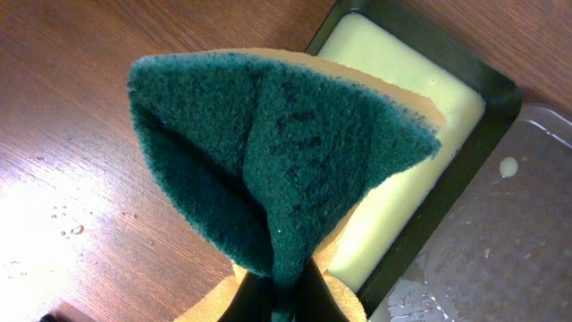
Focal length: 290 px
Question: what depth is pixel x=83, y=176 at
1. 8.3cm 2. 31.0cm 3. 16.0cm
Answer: 2. 31.0cm

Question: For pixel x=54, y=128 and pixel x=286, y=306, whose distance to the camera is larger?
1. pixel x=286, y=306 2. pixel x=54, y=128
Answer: 2. pixel x=54, y=128

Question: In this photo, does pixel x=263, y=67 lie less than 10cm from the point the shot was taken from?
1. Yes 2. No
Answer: 1. Yes

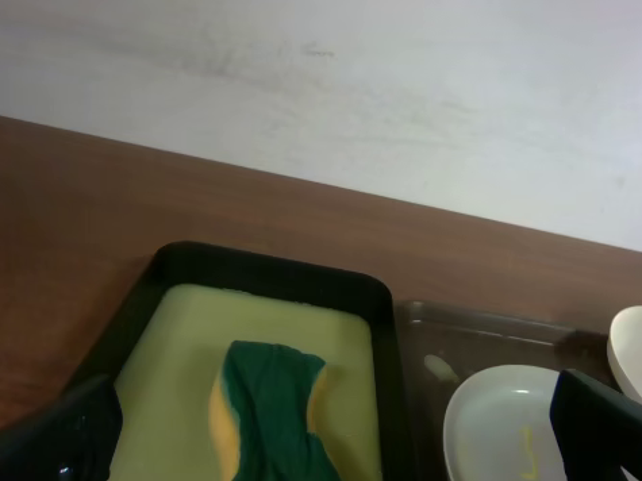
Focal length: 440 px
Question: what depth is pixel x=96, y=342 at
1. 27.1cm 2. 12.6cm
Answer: 1. 27.1cm

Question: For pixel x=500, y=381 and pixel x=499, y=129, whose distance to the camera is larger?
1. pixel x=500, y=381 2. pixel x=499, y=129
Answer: 2. pixel x=499, y=129

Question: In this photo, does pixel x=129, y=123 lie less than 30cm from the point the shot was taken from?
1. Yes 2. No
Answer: 2. No

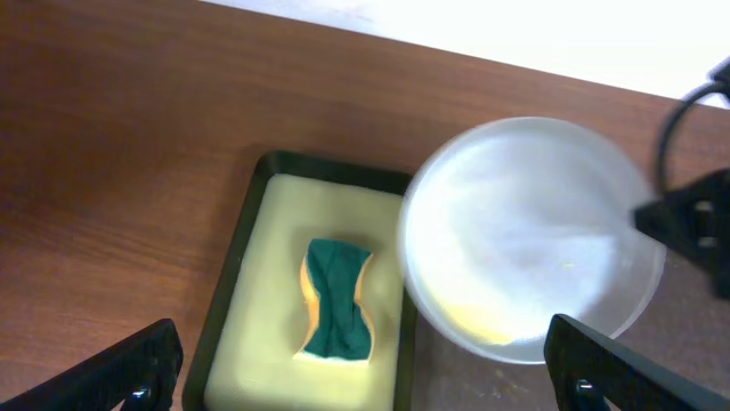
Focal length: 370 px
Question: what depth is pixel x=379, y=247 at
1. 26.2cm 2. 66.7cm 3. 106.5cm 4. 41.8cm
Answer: 4. 41.8cm

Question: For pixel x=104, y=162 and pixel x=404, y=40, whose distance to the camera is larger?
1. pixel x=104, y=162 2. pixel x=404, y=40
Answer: 2. pixel x=404, y=40

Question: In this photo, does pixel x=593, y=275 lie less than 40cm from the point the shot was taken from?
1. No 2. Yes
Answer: 2. Yes

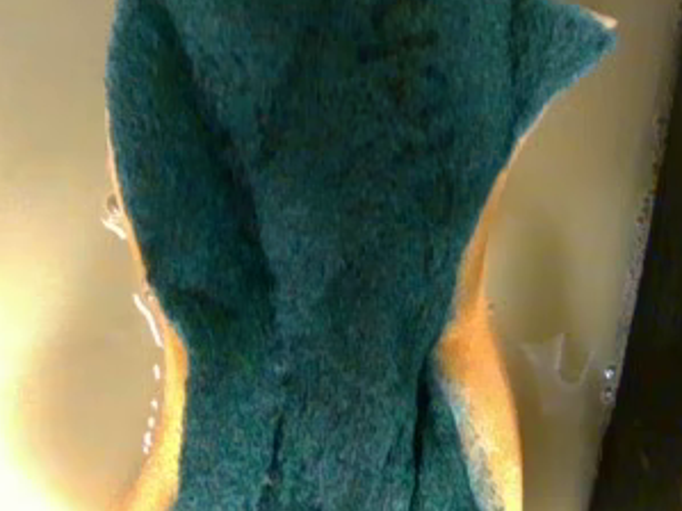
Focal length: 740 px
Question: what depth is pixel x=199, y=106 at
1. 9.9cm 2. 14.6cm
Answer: 1. 9.9cm

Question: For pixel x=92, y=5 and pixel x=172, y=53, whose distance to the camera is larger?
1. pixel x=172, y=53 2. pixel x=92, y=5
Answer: 2. pixel x=92, y=5

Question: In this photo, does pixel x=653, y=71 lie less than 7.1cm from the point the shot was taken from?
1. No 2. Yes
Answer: 1. No

